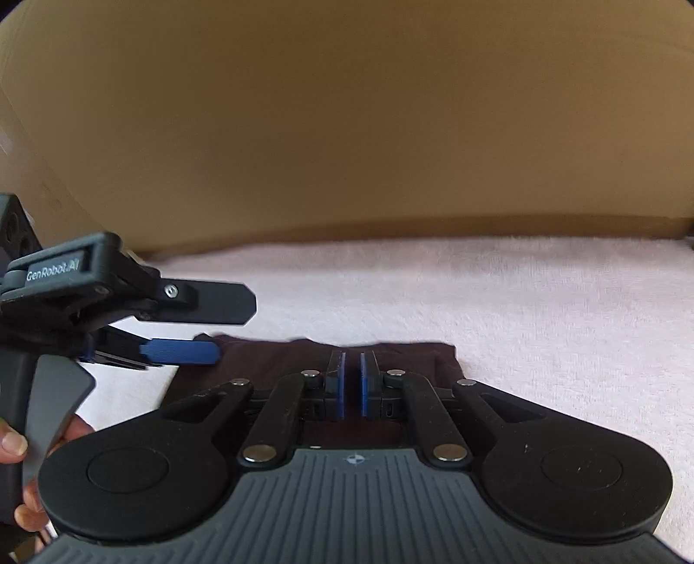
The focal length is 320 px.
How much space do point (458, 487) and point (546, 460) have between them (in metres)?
0.020

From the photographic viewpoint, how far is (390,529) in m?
0.040

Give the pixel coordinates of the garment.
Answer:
[282,360]

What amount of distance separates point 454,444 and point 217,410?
5.8 cm

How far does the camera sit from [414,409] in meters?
0.076

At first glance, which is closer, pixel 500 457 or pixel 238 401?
pixel 500 457

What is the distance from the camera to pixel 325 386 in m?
0.101

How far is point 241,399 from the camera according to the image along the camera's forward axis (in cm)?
8.1

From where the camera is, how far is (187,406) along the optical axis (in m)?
0.074

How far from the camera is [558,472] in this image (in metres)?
0.046

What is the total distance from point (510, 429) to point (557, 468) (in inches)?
0.65

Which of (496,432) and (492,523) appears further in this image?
(496,432)

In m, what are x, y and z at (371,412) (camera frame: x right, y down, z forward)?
(0.005, 0.038, 0.098)

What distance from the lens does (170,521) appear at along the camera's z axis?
0.116 ft

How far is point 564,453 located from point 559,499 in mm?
14

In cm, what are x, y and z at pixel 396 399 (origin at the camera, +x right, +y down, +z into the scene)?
(1.3, 3.3, 9.6)

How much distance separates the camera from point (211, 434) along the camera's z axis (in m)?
0.061
